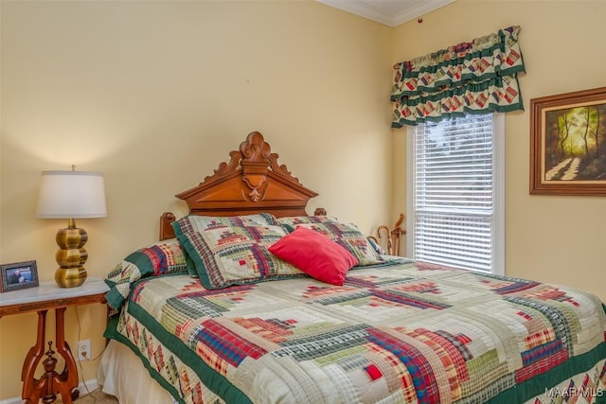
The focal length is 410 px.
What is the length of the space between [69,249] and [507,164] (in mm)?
3108

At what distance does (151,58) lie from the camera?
8.93 ft

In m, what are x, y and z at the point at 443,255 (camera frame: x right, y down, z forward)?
(1.28, 0.49, 3.71)

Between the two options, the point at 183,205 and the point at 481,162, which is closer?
the point at 183,205

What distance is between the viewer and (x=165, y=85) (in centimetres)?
278

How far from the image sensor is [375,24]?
13.0 feet

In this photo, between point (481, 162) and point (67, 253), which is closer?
point (67, 253)

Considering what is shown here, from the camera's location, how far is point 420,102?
3.76 metres

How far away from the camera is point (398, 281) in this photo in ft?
7.47

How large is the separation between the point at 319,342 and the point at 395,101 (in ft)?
10.6

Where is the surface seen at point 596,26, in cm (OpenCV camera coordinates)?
(195, -117, 271)

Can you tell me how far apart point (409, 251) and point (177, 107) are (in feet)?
8.25

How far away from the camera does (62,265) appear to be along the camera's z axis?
7.26ft

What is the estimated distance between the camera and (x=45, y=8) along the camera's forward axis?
7.77 feet

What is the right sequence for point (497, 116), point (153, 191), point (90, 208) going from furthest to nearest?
point (497, 116) → point (153, 191) → point (90, 208)

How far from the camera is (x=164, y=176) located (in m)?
2.78

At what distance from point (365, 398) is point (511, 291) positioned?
1.24 meters

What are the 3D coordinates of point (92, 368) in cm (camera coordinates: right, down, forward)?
(-130, 103, 251)

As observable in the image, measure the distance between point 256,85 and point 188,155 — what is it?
31.2 inches

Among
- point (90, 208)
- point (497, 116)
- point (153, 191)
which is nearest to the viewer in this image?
point (90, 208)

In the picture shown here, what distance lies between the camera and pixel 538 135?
300 cm

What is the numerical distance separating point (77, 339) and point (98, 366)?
0.22 meters

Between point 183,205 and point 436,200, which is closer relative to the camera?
point 183,205
